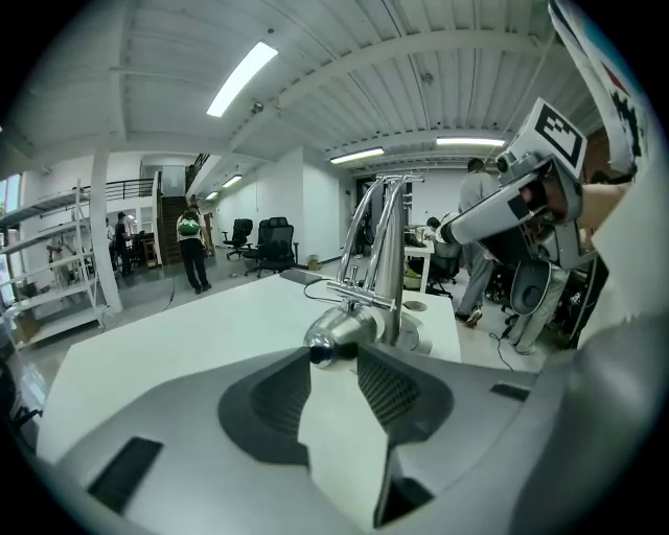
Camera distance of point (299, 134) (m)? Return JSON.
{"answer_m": 2.64}
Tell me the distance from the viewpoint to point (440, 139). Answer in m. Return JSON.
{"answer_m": 1.98}
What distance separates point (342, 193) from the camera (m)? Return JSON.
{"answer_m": 4.51}
